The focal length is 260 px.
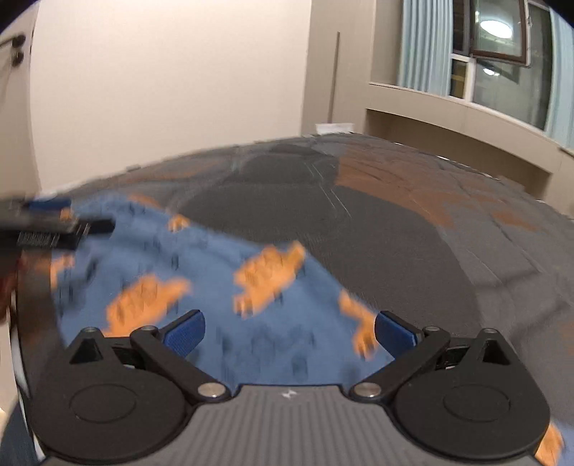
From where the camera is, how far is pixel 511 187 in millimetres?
877

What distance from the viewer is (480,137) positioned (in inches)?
48.65

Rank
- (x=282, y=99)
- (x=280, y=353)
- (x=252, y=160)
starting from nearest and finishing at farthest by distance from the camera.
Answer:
1. (x=280, y=353)
2. (x=252, y=160)
3. (x=282, y=99)

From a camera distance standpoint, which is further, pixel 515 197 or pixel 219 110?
pixel 219 110

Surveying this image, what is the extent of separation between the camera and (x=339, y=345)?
0.181m

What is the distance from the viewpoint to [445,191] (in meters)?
0.586

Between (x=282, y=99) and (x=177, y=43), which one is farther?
(x=282, y=99)

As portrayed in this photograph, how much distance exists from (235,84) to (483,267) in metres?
1.707

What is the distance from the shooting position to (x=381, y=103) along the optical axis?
5.147 feet

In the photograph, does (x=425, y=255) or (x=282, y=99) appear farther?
(x=282, y=99)

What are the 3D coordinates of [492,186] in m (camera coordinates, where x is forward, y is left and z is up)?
(0.761, -0.752, 0.233)

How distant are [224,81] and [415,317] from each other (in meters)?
1.699

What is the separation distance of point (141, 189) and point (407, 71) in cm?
222.4

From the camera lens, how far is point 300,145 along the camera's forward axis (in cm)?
81.6

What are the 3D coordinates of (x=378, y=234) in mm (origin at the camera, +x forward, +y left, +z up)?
(351, -121, 21)

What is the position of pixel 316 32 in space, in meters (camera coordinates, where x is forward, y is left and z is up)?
(1.578, -0.214, 1.722)

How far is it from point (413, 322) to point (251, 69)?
5.993 feet

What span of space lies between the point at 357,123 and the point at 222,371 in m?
1.957

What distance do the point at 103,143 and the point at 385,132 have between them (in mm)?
2017

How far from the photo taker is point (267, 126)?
5.956ft

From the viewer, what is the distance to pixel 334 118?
1.840 metres

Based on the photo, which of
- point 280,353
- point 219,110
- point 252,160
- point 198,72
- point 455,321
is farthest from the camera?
point 219,110

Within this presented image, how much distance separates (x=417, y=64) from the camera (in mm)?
1595
